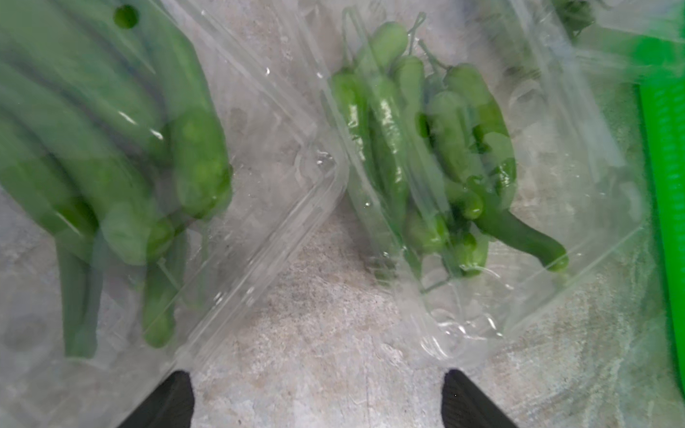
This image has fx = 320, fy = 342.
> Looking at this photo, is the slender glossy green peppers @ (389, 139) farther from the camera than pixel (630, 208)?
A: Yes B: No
B: No
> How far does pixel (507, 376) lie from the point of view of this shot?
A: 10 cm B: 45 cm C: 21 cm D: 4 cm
C: 21 cm
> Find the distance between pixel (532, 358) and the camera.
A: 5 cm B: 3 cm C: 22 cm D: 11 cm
C: 22 cm
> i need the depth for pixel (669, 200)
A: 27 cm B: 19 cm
A: 27 cm
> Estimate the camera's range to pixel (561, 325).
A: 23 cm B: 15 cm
A: 23 cm
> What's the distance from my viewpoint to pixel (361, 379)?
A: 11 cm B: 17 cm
B: 17 cm
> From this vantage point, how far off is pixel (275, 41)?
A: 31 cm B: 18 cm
B: 18 cm
